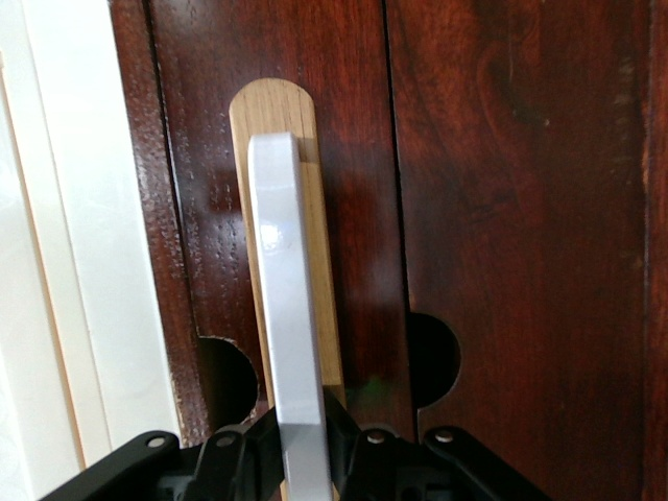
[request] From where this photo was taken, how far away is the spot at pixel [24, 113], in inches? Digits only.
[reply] 5.5
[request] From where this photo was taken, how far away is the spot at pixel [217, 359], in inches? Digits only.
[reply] 6.2
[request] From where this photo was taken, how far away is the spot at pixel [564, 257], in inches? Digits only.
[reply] 6.1
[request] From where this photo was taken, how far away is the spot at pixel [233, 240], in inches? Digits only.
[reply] 5.9
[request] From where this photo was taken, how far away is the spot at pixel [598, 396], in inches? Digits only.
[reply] 6.5
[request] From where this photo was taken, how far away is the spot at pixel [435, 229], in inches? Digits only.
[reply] 5.9
